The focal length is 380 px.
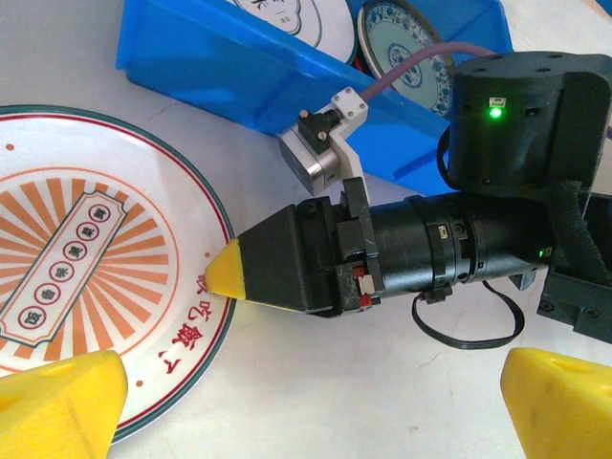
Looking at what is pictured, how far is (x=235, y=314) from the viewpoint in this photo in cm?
24.5

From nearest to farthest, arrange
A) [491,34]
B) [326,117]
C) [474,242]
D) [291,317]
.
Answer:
[474,242] → [326,117] → [291,317] → [491,34]

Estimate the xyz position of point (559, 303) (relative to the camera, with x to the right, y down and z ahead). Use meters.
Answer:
(0.122, 0.036, 0.179)

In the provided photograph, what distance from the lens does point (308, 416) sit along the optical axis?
9.90 inches

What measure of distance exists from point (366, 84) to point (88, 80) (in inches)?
7.01

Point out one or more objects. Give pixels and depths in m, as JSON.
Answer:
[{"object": "striped plate", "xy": [95, 238], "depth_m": 0.210}]

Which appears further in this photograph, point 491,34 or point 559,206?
point 491,34

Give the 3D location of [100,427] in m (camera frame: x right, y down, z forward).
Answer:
(-0.047, 0.045, 0.085)

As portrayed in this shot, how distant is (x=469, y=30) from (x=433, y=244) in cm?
36.5

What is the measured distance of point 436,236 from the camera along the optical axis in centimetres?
19.6

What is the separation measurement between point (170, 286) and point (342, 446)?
0.528ft

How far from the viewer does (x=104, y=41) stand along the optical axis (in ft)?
0.83

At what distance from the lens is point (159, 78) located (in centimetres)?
24.7

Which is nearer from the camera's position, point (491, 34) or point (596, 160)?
point (596, 160)

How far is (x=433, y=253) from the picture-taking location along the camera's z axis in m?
0.20

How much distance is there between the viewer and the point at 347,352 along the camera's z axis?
0.28 metres

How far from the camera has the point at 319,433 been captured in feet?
0.83

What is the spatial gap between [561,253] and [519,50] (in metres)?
0.64
